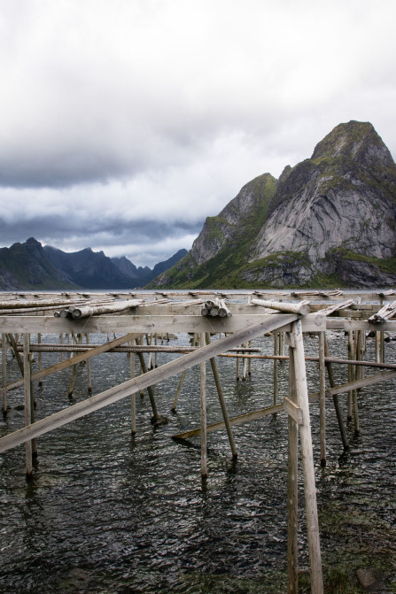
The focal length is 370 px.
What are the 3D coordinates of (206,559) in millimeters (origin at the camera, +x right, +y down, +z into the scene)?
(201, 5958, 8398)

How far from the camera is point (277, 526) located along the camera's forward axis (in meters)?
9.53

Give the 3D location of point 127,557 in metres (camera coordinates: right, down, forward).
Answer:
(-1.63, 5.99, 8.53)

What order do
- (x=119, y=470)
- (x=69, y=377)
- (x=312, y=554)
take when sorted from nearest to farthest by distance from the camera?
(x=312, y=554)
(x=119, y=470)
(x=69, y=377)

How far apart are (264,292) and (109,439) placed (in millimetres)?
14489

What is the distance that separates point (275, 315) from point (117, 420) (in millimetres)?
12766

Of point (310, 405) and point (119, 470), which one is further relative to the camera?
point (310, 405)

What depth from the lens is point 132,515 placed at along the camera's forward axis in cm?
1010

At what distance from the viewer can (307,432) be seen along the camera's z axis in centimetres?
648

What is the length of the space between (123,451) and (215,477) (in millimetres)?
3937

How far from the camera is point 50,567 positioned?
8.20 metres

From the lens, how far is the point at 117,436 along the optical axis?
15352 mm

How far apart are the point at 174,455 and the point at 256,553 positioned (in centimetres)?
552

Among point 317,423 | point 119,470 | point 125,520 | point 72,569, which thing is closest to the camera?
point 72,569

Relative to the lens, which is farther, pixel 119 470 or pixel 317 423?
pixel 317 423

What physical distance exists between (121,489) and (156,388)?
12567mm

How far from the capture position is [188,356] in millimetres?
7348

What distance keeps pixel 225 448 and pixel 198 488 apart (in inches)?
120

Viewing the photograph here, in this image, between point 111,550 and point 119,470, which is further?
point 119,470

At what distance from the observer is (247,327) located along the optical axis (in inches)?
289

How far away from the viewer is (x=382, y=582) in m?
7.55

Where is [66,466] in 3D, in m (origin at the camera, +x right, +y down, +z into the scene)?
(-4.54, 5.85, 12.83)

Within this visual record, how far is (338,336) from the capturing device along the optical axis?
47531 millimetres
